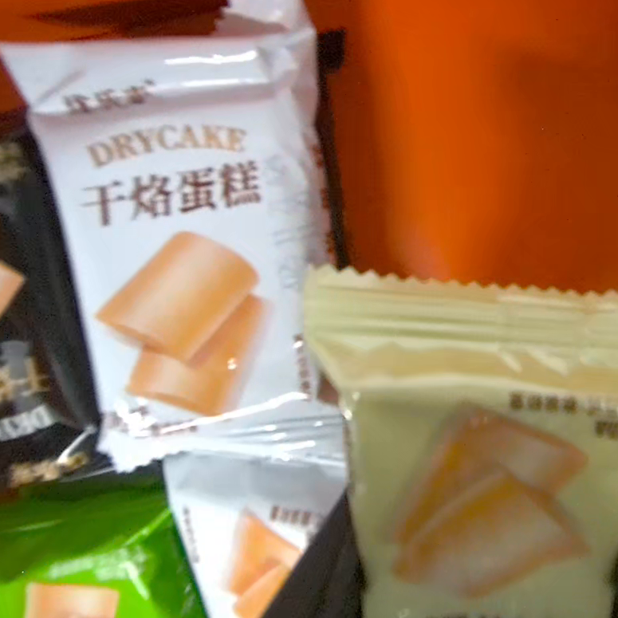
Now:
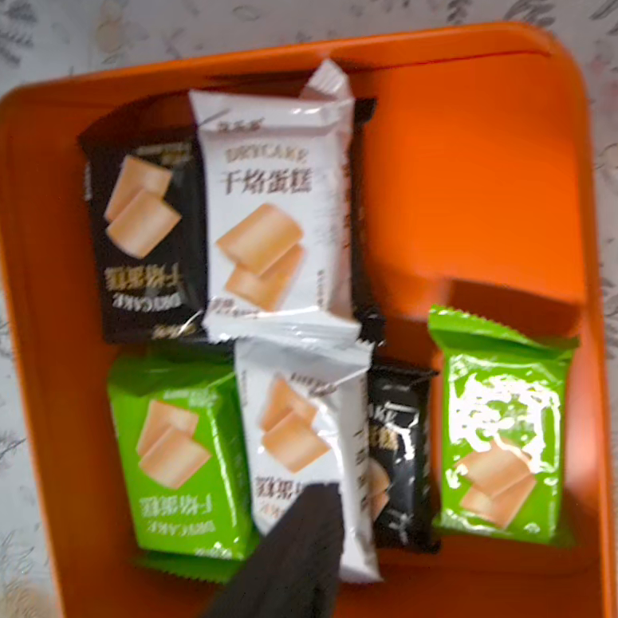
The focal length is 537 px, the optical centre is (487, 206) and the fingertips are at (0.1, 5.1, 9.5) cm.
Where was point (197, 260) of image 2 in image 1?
[68, 346]
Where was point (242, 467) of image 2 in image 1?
out of view
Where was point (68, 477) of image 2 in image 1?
out of view
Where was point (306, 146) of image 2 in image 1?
[241, 121]
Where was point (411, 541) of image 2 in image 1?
out of view
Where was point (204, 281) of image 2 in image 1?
[88, 379]
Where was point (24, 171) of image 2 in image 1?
out of view
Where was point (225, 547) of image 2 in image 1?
out of view
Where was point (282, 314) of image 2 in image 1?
[240, 414]
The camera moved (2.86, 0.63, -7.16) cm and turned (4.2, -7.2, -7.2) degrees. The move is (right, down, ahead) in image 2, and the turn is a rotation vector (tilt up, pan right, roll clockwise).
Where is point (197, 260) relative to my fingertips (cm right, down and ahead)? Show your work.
Match in image 1: (68, 346)
Lens distortion: small
Without the rotation = (68, 346) rotated by (-4.2, 7.2, 7.2) degrees = (146, 328)
Shift in y = 328 − 260 = 68 px
Pixels from centre = 328 − 206 = 122 px
Depth = (focal length × move down − pixels from centre × move ahead) / shift = (537 × 0.63 − 122 × (-7.16)) / 68 = (338.31 − (-873.52)) / 68 = 1211.83 / 68 = 17.8 cm
Right of the camera = (x − centre x) × depth / focal length = (197 − 487) × 17.8 / 537 = -9.6 cm
Down from the camera = (y − centre y) × depth / focal length = (260 − 206) × 17.8 / 537 = 1.8 cm
From the fingertips = (right, down, depth) − fingertips = (-9.6, 1.8, 17.8) − (0.1, 5.1, 9.5) = (-9.7, -3.3, 8.3) cm
Between the fingers? no
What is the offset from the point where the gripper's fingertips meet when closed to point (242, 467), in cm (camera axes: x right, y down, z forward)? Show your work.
Match in image 1: out of view, so can't triangulate
Depth ≈ 19.8 cm
Right of the camera ≈ -9.1 cm
Down from the camera ≈ 9.0 cm
From the fingertips = (right, down, depth) − fingertips = (-9.1, 9.0, 19.8) − (0.1, 5.1, 9.5) = (-9.2, 3.9, 10.3) cm
Between the fingers? no
